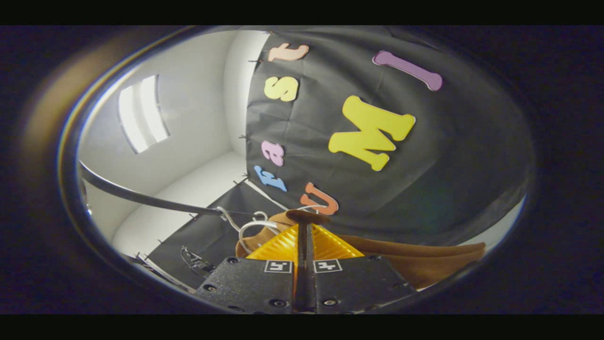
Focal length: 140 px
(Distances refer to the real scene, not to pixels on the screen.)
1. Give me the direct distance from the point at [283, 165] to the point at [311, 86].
60.1 centimeters
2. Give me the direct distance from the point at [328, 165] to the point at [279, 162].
35.5 centimeters
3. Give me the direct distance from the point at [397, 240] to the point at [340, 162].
75.4 centimeters
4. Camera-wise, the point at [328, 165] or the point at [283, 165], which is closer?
The point at [328, 165]
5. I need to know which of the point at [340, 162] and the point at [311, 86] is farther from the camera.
The point at [340, 162]
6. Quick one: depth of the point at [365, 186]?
67.5 centimeters
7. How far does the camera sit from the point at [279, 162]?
93.4 centimeters
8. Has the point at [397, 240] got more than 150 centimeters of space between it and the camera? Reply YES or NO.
NO
